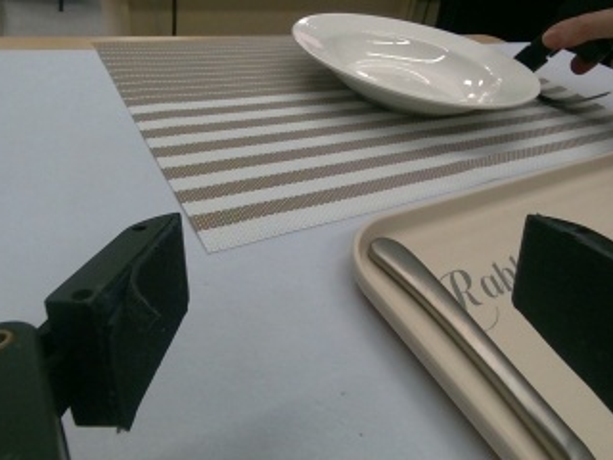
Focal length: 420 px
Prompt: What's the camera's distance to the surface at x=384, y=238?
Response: 7.8 in from the camera.

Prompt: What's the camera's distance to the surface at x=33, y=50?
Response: 13.0 in from the camera.

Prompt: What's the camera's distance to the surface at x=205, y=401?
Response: 5.3 in from the camera.

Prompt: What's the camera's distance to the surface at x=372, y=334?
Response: 6.5 in from the camera.

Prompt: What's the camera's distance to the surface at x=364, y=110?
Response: 13.1 in from the camera.

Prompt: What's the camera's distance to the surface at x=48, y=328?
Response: 2.6 in from the camera.

